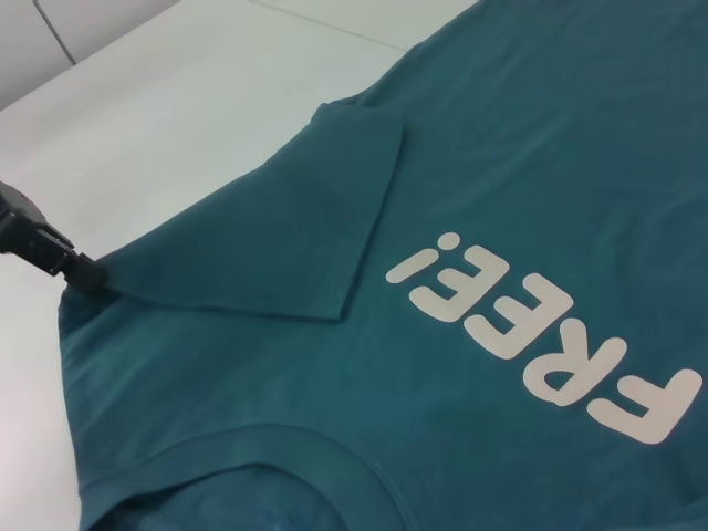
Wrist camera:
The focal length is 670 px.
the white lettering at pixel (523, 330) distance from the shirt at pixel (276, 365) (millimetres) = 136
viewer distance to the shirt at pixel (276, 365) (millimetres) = 373
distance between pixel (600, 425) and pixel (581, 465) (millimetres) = 21
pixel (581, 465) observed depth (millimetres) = 291
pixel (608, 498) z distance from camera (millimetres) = 279
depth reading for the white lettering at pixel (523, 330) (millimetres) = 345
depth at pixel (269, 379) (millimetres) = 367
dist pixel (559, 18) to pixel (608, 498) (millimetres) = 382
